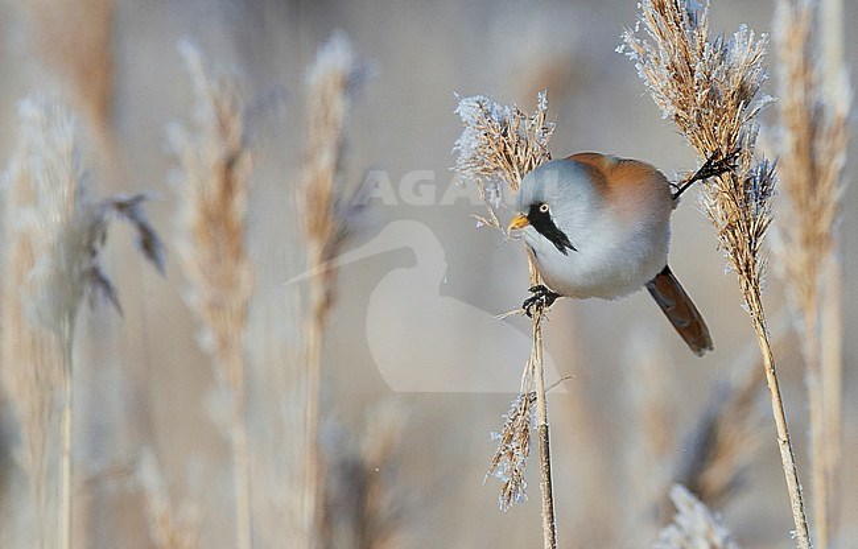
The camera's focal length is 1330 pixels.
**Question:** Camera distance of the bird?
**Answer:** Measured from the camera, the bird is 491 mm away.

